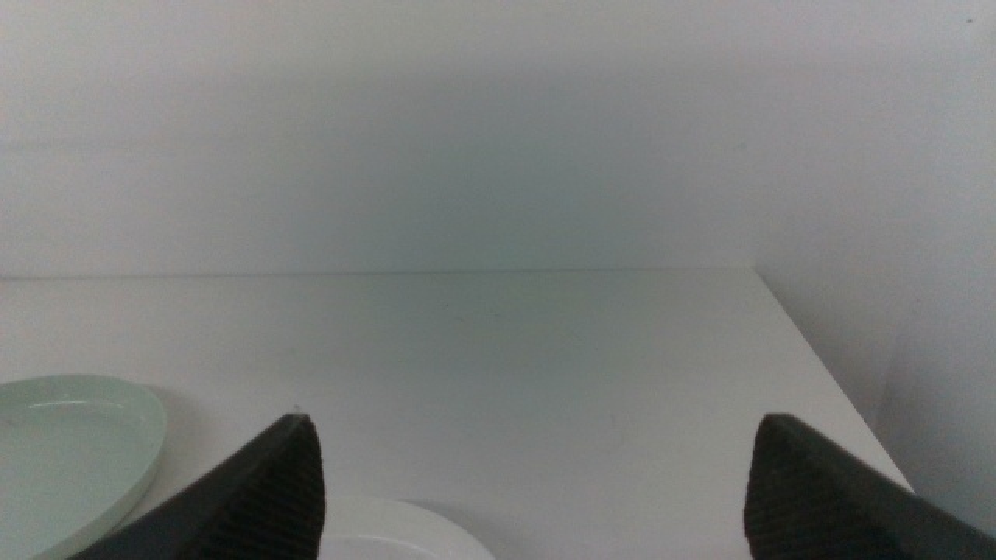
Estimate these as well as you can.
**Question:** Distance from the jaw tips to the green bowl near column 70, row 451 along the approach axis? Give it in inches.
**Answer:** About 10.2 inches.

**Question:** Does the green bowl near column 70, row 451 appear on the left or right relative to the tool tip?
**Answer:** For the green bowl near column 70, row 451, it's left.

